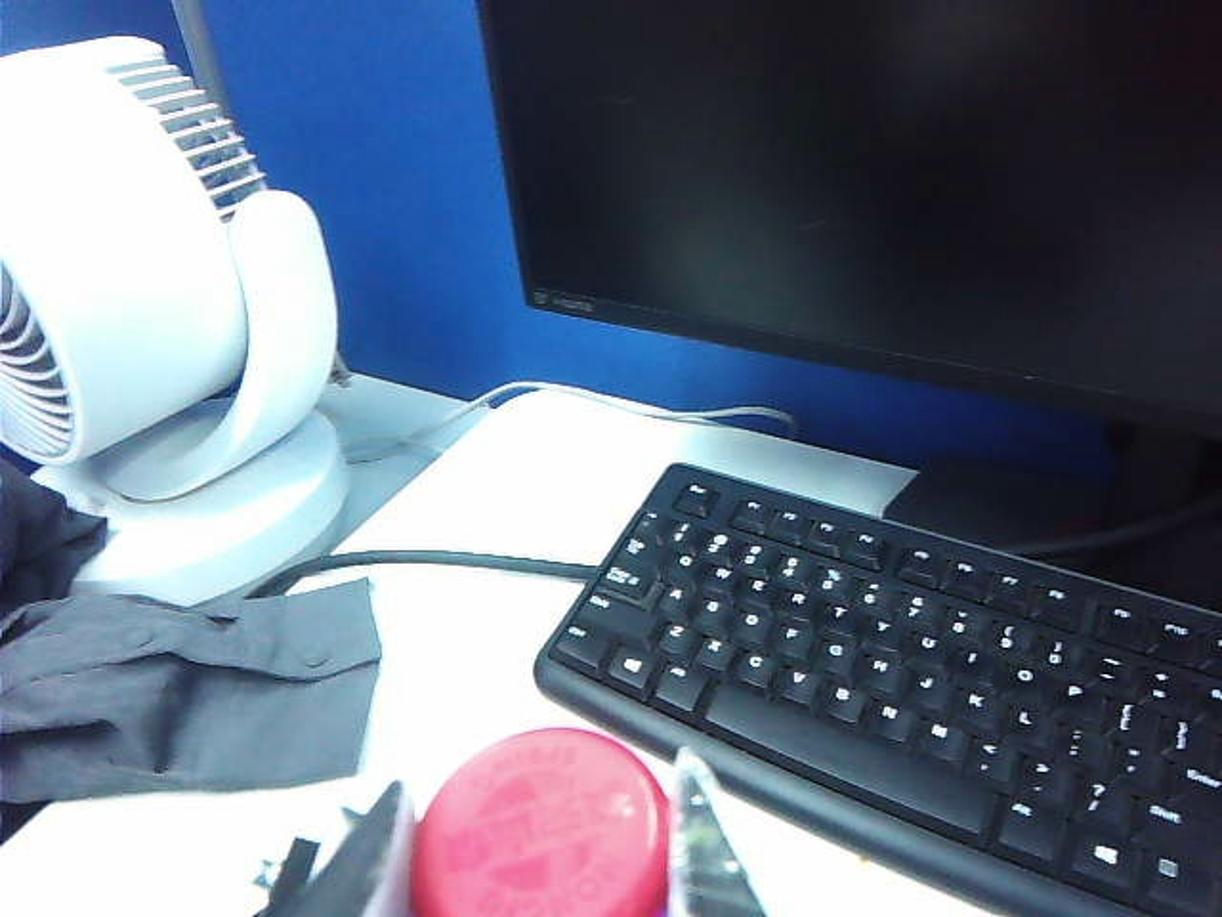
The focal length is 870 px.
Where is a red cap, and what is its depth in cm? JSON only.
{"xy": [548, 822], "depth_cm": 9.5}
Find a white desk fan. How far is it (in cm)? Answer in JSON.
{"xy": [163, 277], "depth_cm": 42.2}
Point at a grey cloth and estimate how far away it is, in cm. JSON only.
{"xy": [128, 696], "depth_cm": 36.1}
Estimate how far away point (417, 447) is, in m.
0.653
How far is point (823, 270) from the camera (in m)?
0.338
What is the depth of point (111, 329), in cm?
41.0
